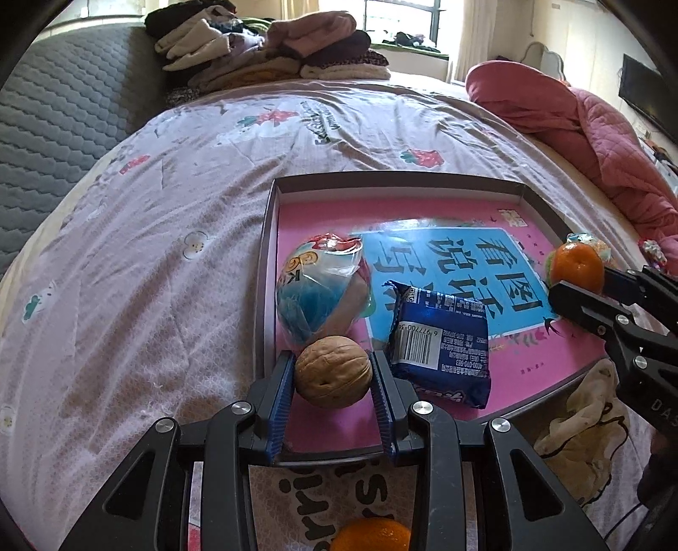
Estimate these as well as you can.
Operator: which of the surface at (466, 195) and the surface at (390, 502) does the camera see from farther away
Answer in a sentence.
Robot: Between the surface at (466, 195) and the surface at (390, 502), the greater distance from the camera belongs to the surface at (466, 195).
Operator: which of the surface at (236, 324) and the surface at (126, 266) does the camera see from farther away
Answer in a sentence.
Robot: Between the surface at (236, 324) and the surface at (126, 266), the greater distance from the camera belongs to the surface at (126, 266).
Operator: which of the surface at (437, 340) and the surface at (487, 166) does the camera see from farther away
Answer in a sentence.
Robot: Between the surface at (437, 340) and the surface at (487, 166), the greater distance from the camera belongs to the surface at (487, 166).
Operator: Compute the depth of the surface at (526, 188) in camera coordinates. Report lengths in m. Answer in a sentence.
Robot: In this image, the depth of the surface at (526, 188) is roughly 0.243 meters.
